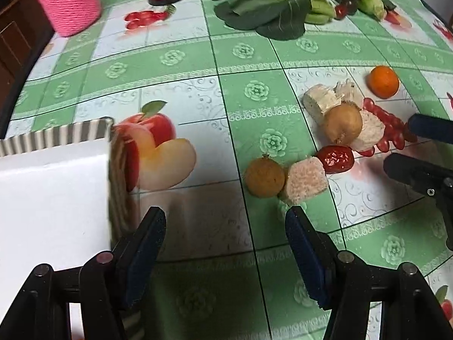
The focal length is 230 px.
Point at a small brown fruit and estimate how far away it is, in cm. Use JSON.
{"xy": [265, 175], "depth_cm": 13.2}
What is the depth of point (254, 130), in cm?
16.8
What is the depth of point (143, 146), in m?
0.164
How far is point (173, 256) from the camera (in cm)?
12.8
